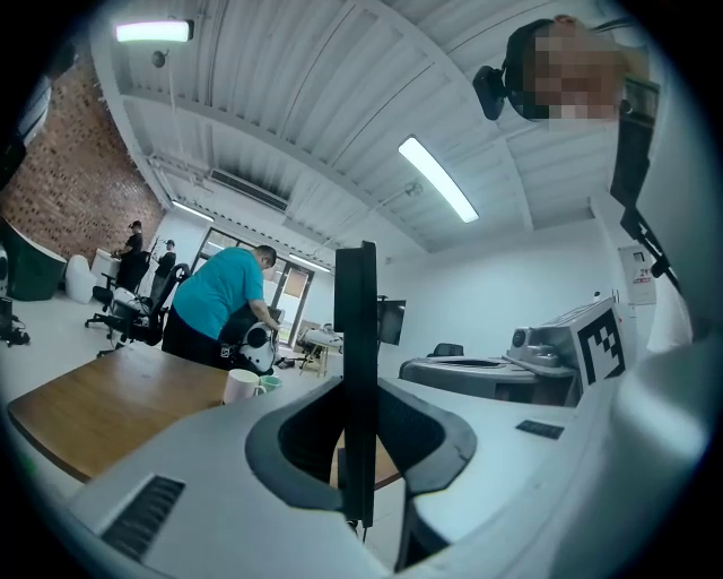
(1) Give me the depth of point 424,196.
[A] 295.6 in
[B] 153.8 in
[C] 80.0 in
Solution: [C]
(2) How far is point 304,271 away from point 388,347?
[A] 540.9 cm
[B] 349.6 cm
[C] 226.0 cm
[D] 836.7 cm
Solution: [B]
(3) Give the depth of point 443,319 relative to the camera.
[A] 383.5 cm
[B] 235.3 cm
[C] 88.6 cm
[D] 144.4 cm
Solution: [B]
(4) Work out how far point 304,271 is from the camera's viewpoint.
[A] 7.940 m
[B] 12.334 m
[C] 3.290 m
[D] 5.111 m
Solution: [D]
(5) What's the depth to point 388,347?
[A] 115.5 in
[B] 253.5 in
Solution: [A]
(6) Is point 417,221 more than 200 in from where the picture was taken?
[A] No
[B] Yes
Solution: [A]
